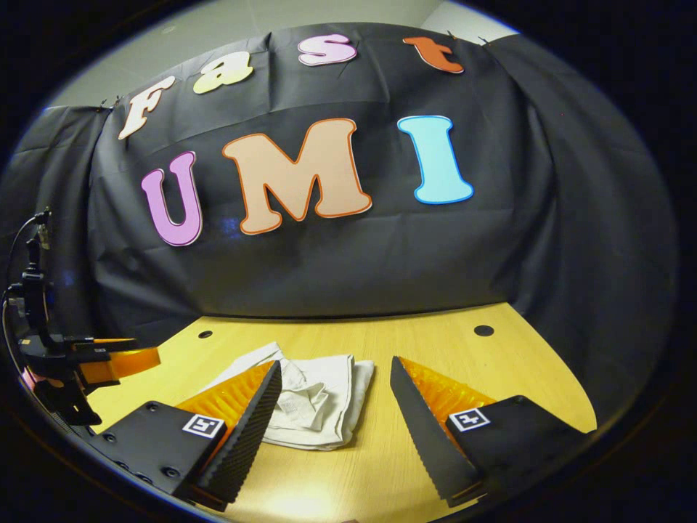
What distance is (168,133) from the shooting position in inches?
20.05

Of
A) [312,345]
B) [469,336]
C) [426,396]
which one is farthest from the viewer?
[312,345]

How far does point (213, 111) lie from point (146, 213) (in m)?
0.467

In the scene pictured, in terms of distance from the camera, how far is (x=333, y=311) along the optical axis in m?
0.669

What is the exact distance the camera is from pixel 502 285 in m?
0.591

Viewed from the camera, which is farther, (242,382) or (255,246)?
(255,246)

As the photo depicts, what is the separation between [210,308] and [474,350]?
2.733 feet

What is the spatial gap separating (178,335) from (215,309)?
0.634ft

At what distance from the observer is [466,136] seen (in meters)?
0.494

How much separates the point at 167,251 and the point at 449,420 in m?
0.860

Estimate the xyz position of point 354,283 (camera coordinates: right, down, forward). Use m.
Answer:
(0.017, 0.068, 0.628)

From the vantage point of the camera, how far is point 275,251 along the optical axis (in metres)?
0.622

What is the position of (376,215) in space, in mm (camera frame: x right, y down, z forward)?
(71, -131, 575)

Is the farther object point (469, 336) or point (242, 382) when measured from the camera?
point (469, 336)

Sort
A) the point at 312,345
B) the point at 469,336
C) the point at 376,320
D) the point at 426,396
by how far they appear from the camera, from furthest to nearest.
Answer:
1. the point at 376,320
2. the point at 312,345
3. the point at 469,336
4. the point at 426,396

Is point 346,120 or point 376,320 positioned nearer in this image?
point 346,120

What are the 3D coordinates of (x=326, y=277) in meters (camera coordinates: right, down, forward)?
(-0.060, 0.048, 0.631)

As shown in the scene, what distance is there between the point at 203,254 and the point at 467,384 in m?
0.801

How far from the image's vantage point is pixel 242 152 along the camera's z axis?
0.537 m

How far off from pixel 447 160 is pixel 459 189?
94 millimetres

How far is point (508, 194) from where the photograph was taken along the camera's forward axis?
1.687 ft

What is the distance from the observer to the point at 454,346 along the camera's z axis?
1.563 feet

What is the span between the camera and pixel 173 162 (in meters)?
0.528
